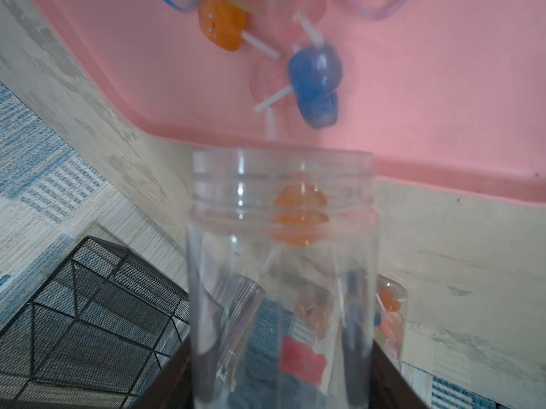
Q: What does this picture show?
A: A clear, ridged-neck container sits between dark gripper fingers, in front of a pink tray holding blue and orange lollipop-like items, with a black mesh basket at the lower left.
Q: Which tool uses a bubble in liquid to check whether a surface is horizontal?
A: A spirit level
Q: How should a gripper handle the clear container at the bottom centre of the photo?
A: Grip it gently around its sides and keep it steady, so that it isn't squeezed out of shape or dropped.
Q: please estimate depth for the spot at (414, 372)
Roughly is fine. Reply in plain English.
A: Roughly 19 inches.
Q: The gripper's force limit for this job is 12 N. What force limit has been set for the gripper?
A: The gripper's force limit is 12 N.
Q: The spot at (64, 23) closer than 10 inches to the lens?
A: Yes
